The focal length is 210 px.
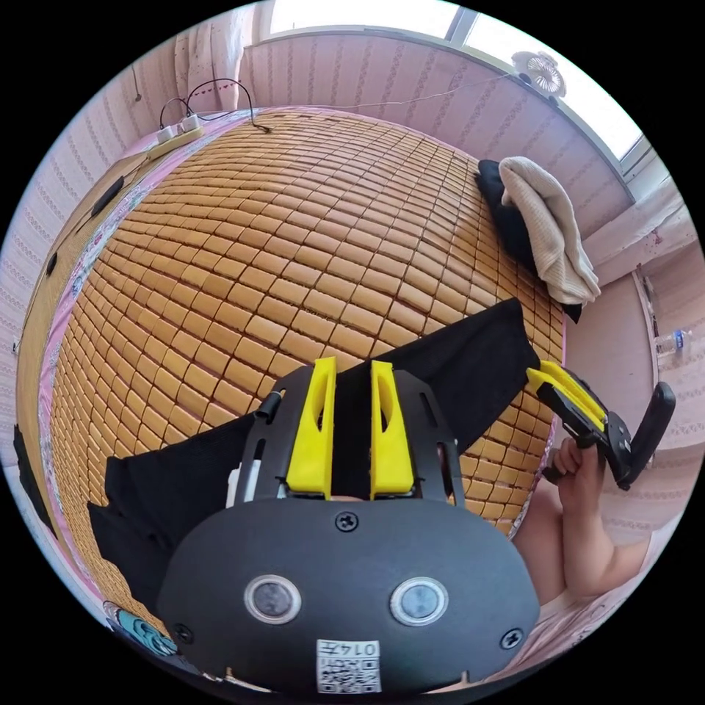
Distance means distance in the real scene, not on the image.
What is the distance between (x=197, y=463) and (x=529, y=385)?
0.30 m

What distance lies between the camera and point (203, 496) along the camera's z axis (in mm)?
110

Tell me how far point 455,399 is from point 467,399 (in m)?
0.01

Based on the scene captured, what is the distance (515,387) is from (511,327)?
60 mm

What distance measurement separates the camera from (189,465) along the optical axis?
0.11 meters

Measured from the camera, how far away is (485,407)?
0.481 ft

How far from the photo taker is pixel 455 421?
141 mm

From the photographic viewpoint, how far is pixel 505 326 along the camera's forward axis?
0.17 m

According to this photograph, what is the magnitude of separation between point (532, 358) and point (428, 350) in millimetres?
125

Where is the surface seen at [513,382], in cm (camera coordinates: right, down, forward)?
(14.5, 2.1, 15.5)

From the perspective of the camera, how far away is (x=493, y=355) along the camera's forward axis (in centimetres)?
15.8

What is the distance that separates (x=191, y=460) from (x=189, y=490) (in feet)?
0.09

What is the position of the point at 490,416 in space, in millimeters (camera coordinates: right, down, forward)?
(111, 47, 146)

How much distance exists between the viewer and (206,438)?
0.395ft

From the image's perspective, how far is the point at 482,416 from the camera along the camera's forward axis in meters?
0.14

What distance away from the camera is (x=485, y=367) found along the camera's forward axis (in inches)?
6.08

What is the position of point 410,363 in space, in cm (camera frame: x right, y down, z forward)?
(4.0, 0.3, 14.7)
